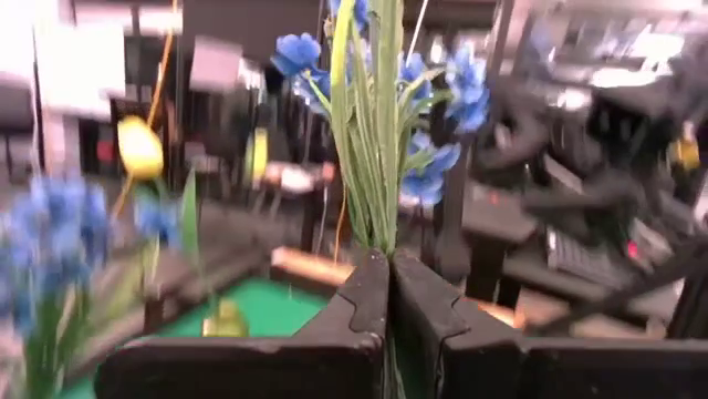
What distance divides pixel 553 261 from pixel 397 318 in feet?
3.123

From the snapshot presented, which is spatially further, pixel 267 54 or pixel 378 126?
pixel 267 54

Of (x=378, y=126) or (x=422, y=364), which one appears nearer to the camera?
(x=422, y=364)

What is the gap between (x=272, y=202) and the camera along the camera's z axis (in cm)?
346.0

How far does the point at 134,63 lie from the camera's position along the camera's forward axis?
3.205m

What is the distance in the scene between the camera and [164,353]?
3.5 centimetres

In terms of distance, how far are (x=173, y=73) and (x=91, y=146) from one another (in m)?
0.942

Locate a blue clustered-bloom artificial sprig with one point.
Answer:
(430, 166)

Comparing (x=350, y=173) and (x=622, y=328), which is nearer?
(x=350, y=173)

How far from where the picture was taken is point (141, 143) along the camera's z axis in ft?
1.104

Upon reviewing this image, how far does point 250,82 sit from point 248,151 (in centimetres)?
128.9

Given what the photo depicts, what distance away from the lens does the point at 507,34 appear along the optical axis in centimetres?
290.3

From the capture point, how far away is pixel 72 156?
3.194 meters

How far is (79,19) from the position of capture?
3129 millimetres

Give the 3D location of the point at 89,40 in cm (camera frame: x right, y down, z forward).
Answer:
(-238.9, -144.6, 315.0)

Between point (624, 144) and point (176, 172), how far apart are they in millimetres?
2516

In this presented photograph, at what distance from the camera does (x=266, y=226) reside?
3.384 m

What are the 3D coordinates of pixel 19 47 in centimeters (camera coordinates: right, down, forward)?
(-291.8, -134.5, 306.7)
